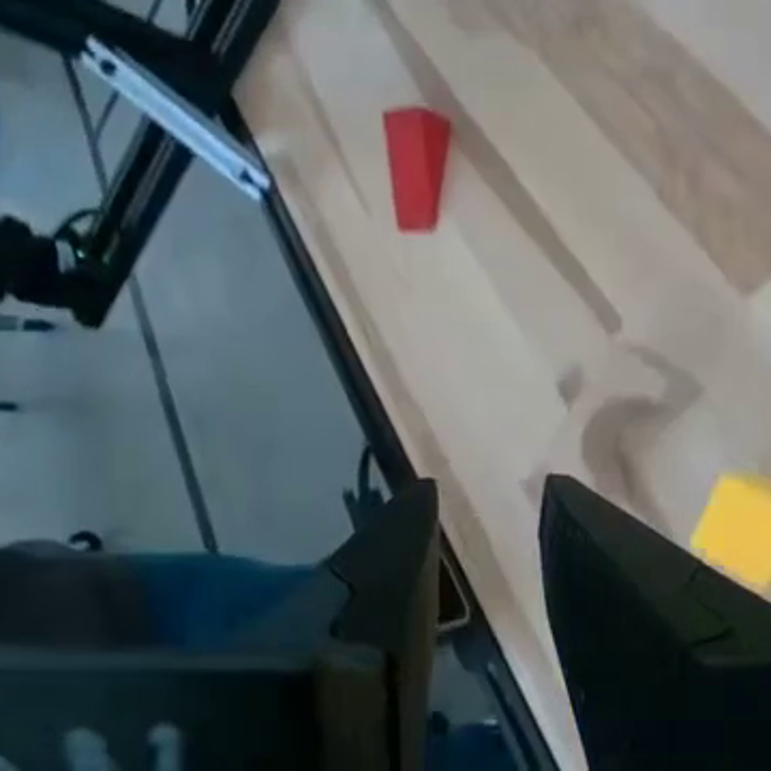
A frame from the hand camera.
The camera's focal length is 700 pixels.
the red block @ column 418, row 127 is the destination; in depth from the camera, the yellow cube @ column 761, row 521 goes farther
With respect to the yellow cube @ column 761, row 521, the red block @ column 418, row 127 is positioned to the left in the frame.
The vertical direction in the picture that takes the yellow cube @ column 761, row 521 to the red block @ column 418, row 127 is up.
